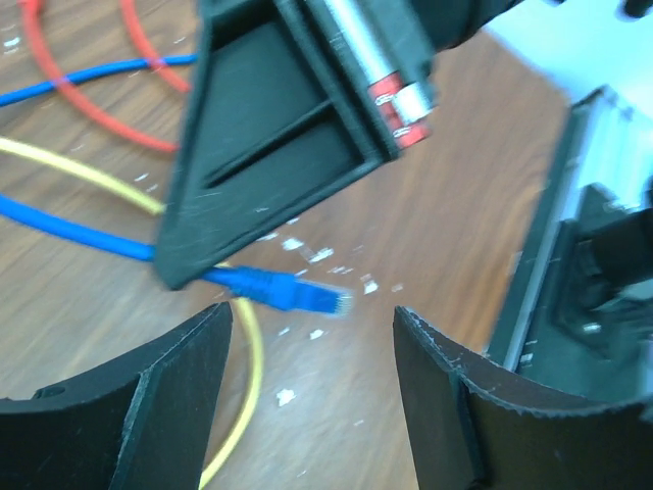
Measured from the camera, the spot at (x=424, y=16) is 121 millimetres away.
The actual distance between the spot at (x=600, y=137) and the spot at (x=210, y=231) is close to 564 millimetres.
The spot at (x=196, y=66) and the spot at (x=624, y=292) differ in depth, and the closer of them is the spot at (x=196, y=66).
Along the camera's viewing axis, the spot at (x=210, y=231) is 128 millimetres out.
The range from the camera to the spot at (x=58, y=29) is 295 millimetres.
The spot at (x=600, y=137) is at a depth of 513 millimetres.
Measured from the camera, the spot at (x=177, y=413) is 96 millimetres away.
